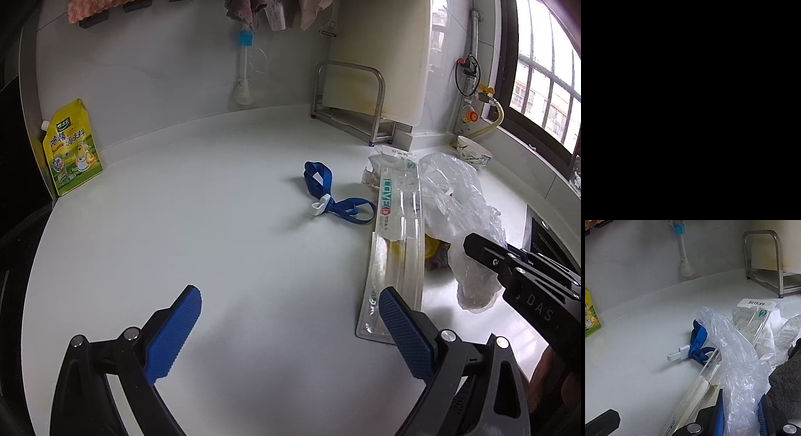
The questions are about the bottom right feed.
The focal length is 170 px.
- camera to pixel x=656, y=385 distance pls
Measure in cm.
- It's 24.3 centimeters away.
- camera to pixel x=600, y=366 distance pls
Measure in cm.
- It's 34.6 centimeters away.
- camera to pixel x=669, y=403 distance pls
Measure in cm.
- It's 20.7 centimeters away.
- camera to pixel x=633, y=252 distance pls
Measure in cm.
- It's 50.7 centimeters away.
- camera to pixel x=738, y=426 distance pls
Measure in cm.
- It's 8.0 centimeters away.
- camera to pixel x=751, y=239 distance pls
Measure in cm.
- It's 47.3 centimeters away.
